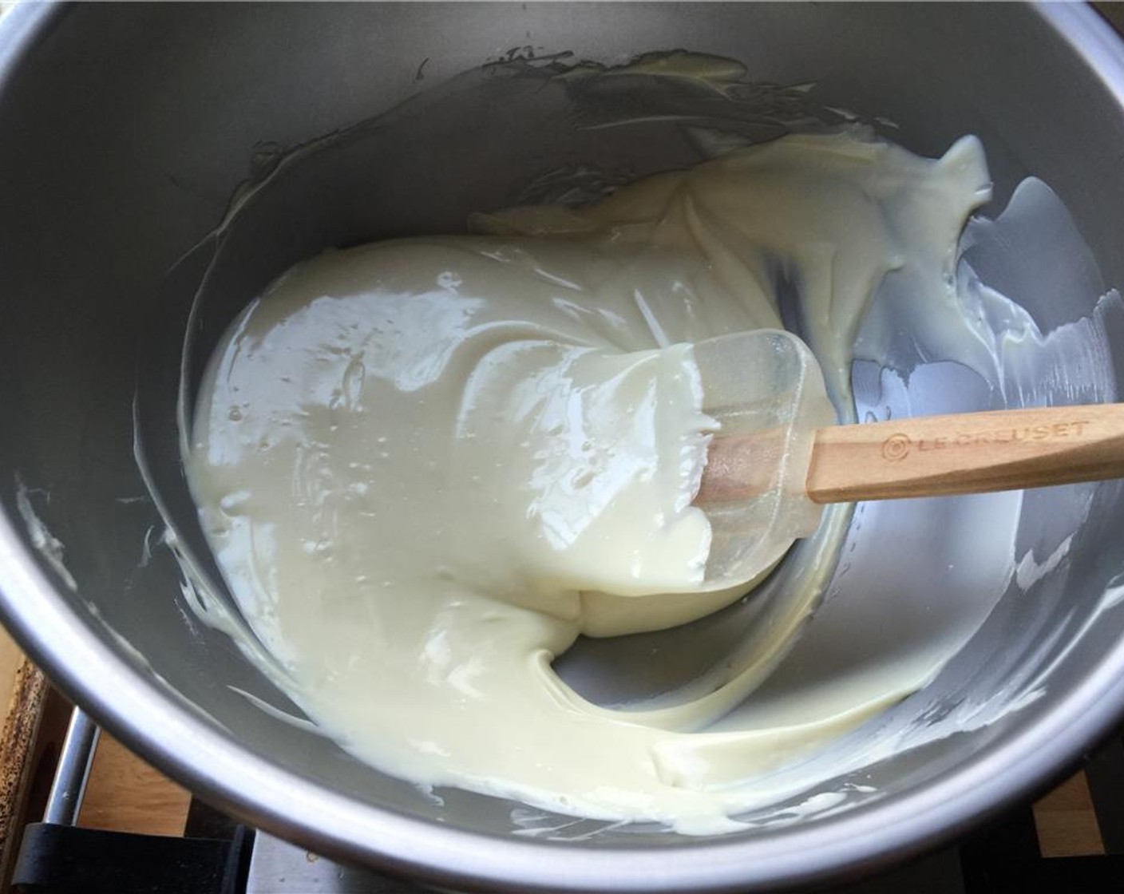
range to the melted white chocolate - 359 millimeters
range to the spot at (x=362, y=537) - 344 millimeters
range to the white spatula head - 340 millimeters
range to the spot at (x=344, y=102) - 354 millimeters
range to the spot at (x=506, y=94) - 365 millimeters
